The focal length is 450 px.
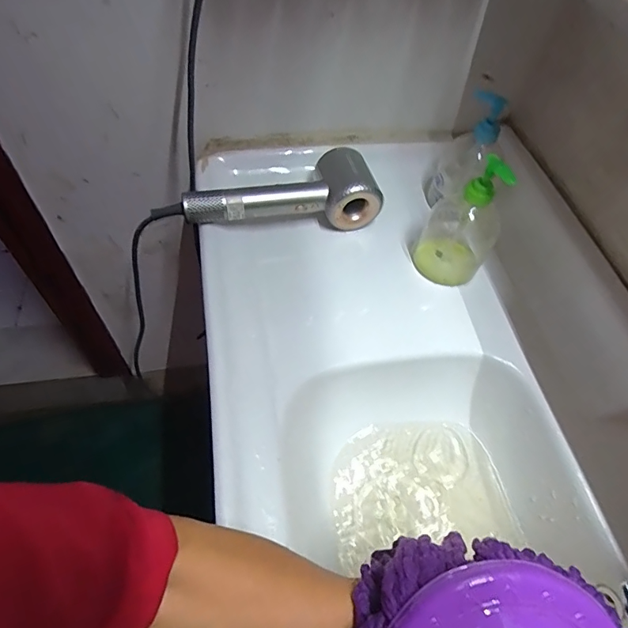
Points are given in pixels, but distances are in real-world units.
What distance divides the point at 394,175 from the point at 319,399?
14.32 inches

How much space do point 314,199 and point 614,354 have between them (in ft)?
1.324

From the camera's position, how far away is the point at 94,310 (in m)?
0.927

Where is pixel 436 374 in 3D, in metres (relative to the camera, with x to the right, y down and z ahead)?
(0.148, 0.073, 0.545)

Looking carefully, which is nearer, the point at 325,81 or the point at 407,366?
the point at 407,366

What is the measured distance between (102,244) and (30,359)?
60.4cm

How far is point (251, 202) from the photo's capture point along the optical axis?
0.568m

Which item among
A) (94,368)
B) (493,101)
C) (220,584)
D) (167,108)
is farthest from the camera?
(94,368)

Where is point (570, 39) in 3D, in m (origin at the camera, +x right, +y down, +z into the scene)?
(0.316, -0.338, 0.558)

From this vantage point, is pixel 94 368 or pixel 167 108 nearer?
pixel 167 108

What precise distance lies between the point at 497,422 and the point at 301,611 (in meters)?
0.347

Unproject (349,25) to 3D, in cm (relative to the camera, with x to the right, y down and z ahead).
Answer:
(4.2, -34.8, 54.6)

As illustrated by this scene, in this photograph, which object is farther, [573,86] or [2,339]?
[2,339]

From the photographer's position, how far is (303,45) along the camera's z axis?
21.82 inches

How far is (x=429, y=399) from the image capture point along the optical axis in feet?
1.841

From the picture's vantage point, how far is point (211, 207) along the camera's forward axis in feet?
1.814

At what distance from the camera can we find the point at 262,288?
60.1cm

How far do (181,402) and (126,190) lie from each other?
0.778 meters

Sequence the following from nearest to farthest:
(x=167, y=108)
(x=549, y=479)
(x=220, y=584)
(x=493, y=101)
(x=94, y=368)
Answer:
(x=220, y=584) → (x=549, y=479) → (x=493, y=101) → (x=167, y=108) → (x=94, y=368)

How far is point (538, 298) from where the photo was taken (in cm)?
57.1

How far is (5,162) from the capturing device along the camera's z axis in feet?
2.075

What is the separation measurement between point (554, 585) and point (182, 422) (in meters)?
1.213

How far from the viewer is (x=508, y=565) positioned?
274 mm
